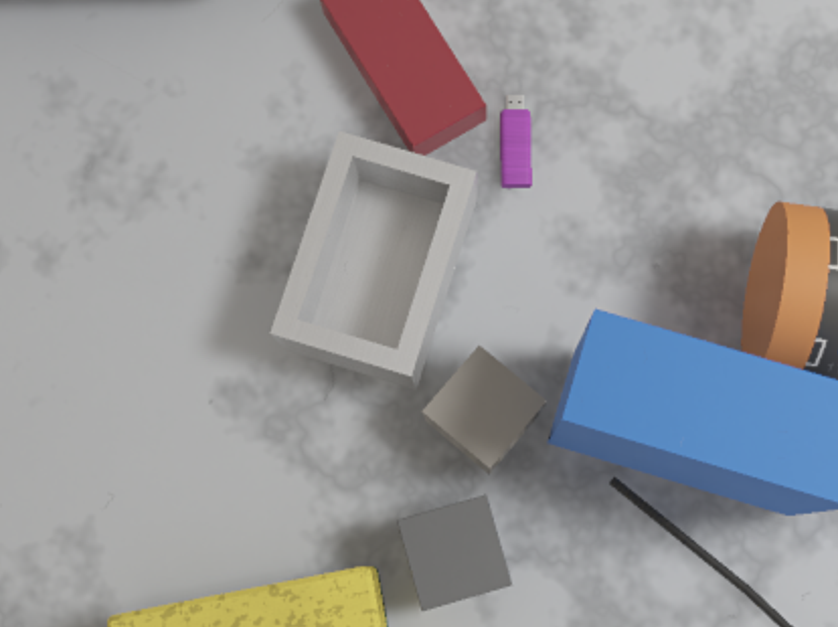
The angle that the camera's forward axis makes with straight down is 12 deg.
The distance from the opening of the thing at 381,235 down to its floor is 2.8cm.
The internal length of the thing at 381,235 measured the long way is 6.7cm.
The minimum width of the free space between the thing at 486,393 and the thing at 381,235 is 1.1cm.
